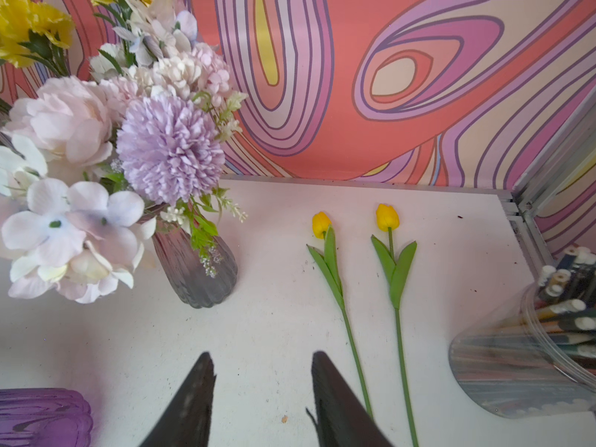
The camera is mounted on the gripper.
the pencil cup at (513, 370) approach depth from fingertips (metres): 0.083
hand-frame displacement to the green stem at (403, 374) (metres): 0.173 to the right, 0.204 down, 0.135 forward
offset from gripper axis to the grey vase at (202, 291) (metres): 0.086 to the left, 0.153 down
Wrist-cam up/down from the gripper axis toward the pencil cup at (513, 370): down
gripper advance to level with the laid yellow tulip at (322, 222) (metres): 0.333
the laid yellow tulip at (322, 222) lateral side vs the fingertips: right
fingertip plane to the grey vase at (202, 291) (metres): 0.217
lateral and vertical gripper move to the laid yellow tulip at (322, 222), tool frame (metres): 0.103 to the right, 0.108 down
